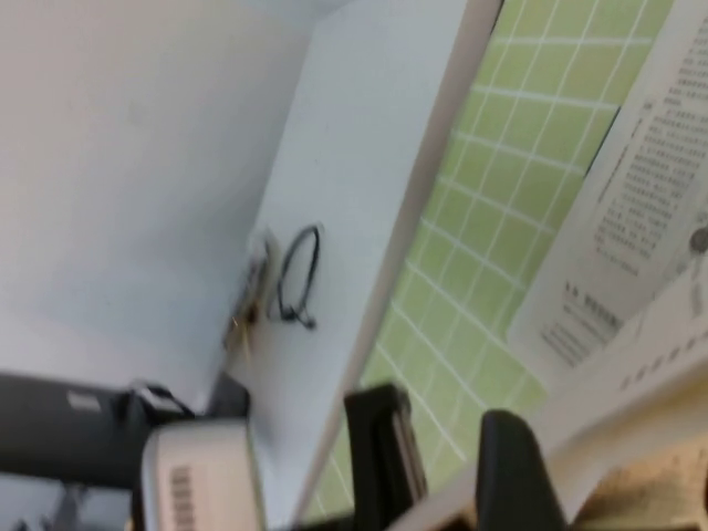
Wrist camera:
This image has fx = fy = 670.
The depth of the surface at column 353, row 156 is 81 centimetres.
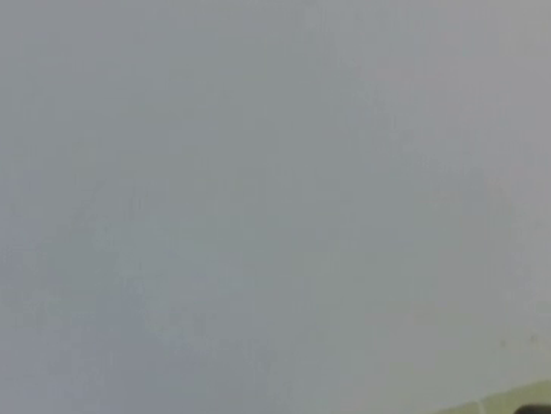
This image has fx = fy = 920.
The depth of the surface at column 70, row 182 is 53 centimetres.
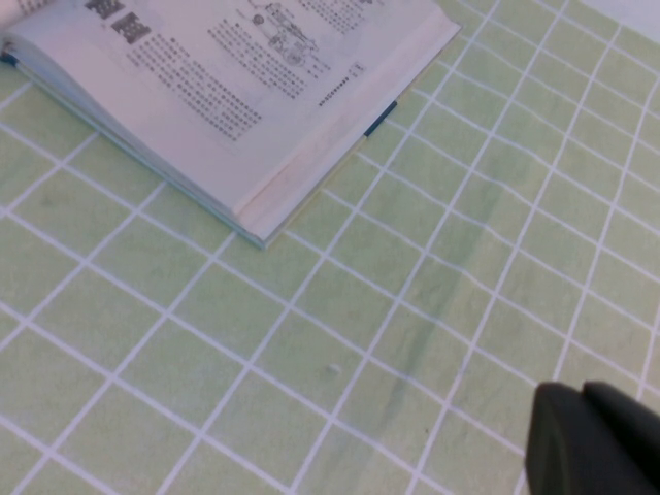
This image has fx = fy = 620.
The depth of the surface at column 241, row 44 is 39 centimetres.
